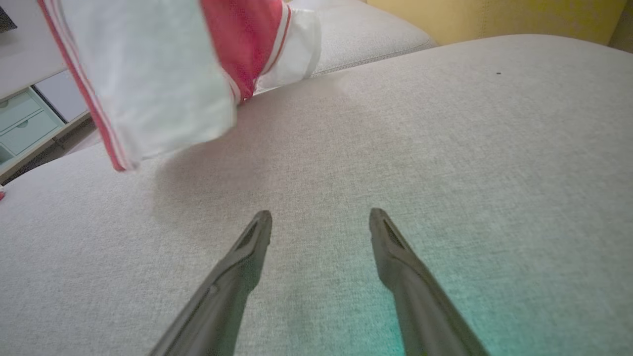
Query: Figure out whether the surface at column 392, row 237 or the surface at column 452, row 148 is nearer the camera.
Result: The surface at column 392, row 237.
Query: I want the one farther from the camera, the surface at column 262, row 237 or the surface at column 333, row 56.
Result: The surface at column 333, row 56.
Query: Along the viewing direction, how far away is the surface at column 237, row 57? (Unit: centimetres) Round it.
Result: About 27cm.
Query: Judge whether the surface at column 538, row 279 lies more than 20cm away from the camera. Answer yes or no.
Result: No.
